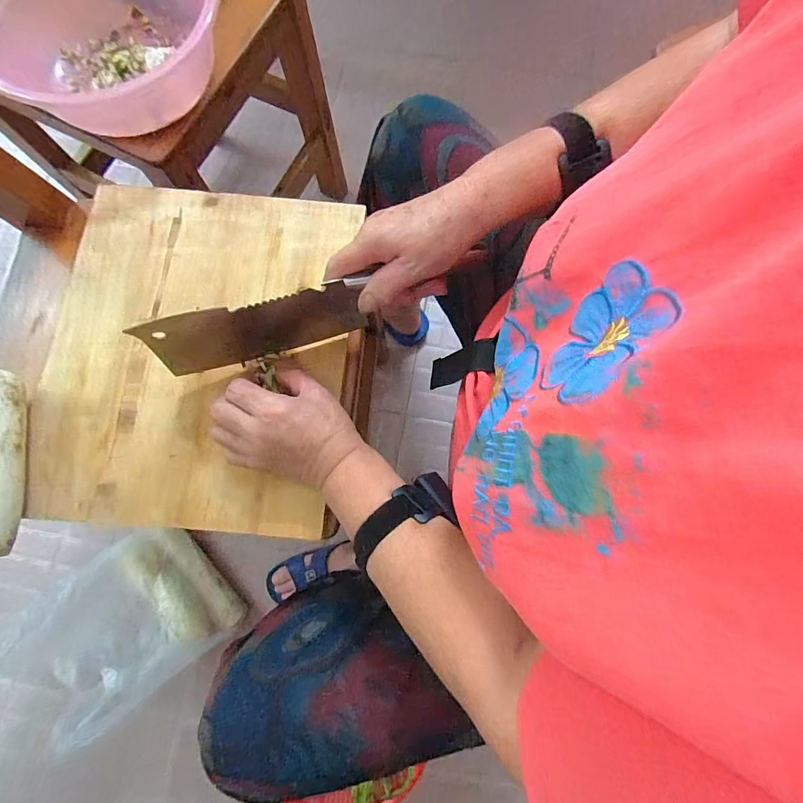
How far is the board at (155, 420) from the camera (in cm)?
42.9
